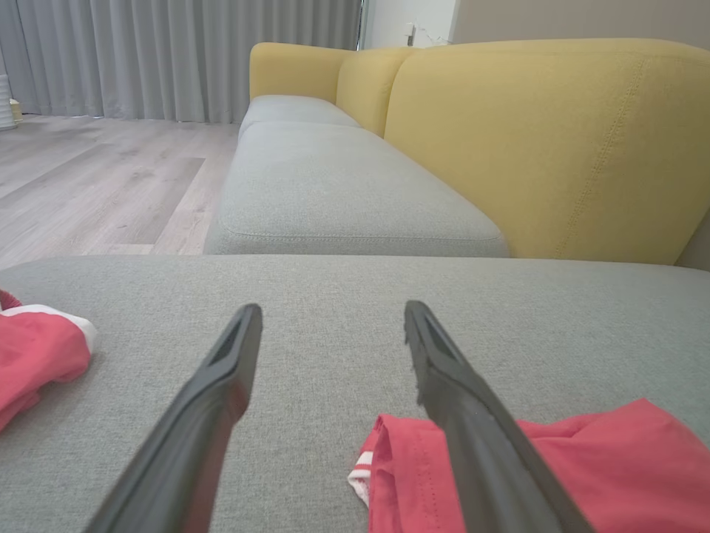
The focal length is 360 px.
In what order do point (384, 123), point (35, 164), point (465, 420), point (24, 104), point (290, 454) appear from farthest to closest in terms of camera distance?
point (24, 104) > point (35, 164) > point (384, 123) > point (290, 454) > point (465, 420)

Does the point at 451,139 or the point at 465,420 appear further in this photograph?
the point at 451,139

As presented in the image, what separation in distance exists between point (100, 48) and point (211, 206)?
2.65 meters

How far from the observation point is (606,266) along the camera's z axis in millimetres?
532

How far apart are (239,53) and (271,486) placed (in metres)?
3.81

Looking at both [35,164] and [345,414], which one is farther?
[35,164]

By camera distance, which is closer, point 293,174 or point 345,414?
point 345,414

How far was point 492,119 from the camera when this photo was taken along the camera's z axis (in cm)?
85.1

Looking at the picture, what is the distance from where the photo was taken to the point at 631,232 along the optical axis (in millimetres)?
661

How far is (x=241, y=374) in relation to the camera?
79 millimetres

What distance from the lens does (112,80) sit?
3.10 meters

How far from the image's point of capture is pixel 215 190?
177.5cm

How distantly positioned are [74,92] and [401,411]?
163.88 inches

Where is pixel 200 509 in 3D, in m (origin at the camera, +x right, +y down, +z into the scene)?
(-0.027, 0.042, 0.058)

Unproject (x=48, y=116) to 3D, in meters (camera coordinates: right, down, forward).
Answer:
(-2.719, -1.341, 2.992)

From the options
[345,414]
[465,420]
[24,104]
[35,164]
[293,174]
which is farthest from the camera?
[24,104]

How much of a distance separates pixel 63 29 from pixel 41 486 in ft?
13.50

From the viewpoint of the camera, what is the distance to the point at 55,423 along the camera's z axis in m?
0.20

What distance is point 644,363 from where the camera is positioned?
319 millimetres

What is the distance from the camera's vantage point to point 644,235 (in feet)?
2.20

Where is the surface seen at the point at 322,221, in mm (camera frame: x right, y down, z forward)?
(-57, -77, 624)

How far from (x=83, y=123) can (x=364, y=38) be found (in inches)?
98.01

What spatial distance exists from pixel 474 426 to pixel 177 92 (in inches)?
154.94
